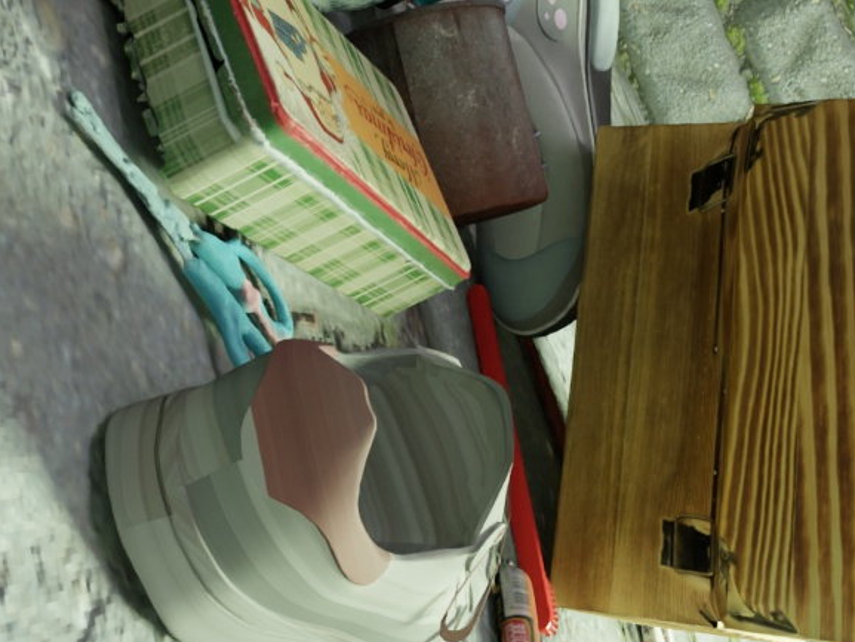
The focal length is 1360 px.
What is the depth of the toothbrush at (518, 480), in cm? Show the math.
Edges: (471, 284), (549, 637)
Actual size parallel to the image plane ≈ 19.7 cm
Size in the image = sqrt((549 - 471)^2 + (637 - 284)^2) = 362 px
Depth = focal length * actual size / size in the image = 1360 * 19.7 / 362 = 74.0 cm
